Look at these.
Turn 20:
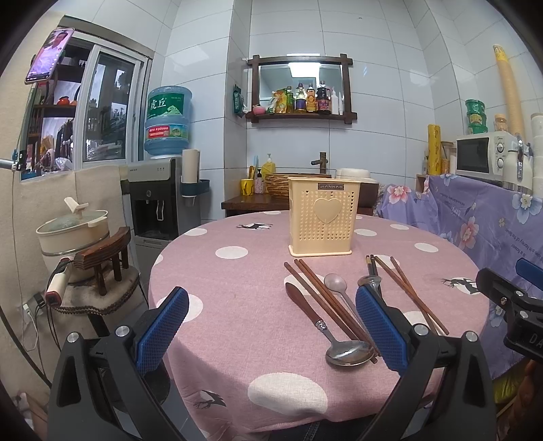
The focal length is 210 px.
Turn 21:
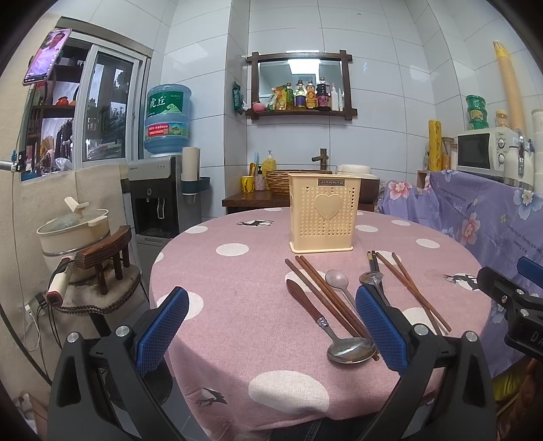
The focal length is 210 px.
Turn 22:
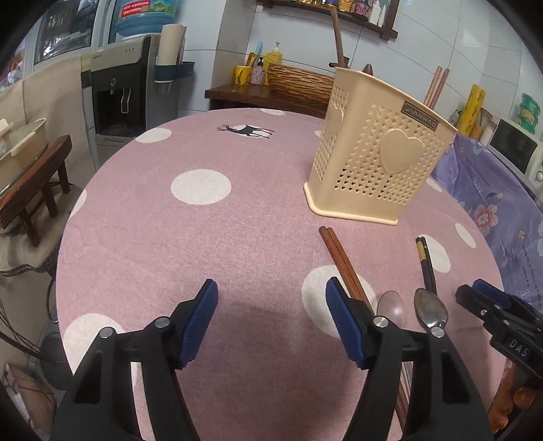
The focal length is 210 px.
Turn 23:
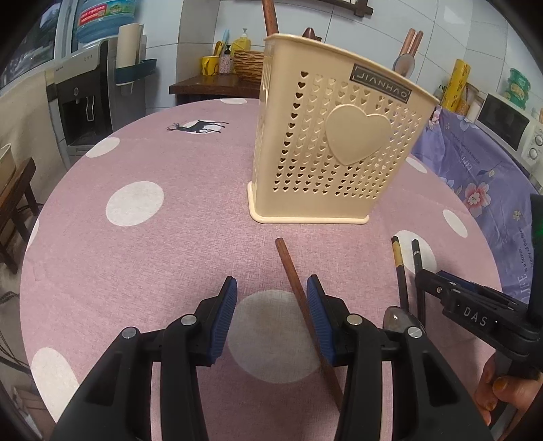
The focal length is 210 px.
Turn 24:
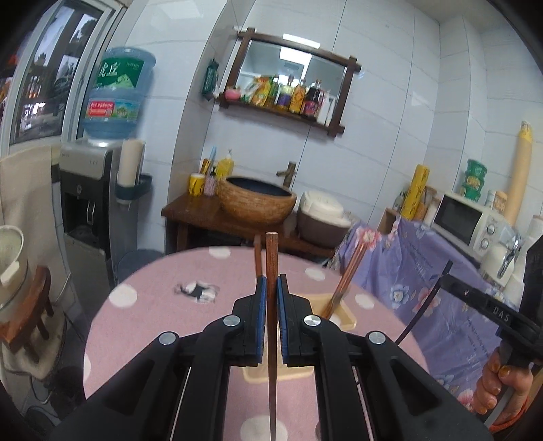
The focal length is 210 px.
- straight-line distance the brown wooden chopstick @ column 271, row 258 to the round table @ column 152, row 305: 377 millimetres.
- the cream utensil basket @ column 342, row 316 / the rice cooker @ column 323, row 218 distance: 562 millimetres.
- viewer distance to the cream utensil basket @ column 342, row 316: 289 millimetres.
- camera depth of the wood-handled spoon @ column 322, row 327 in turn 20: 213 millimetres.
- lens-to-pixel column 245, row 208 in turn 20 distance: 1072 millimetres.
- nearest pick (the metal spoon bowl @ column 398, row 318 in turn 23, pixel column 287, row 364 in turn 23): Pixel column 287, row 364 in turn 23.
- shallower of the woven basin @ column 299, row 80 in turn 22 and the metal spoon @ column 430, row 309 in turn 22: The metal spoon.
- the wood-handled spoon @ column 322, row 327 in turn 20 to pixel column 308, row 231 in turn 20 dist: 219 millimetres.
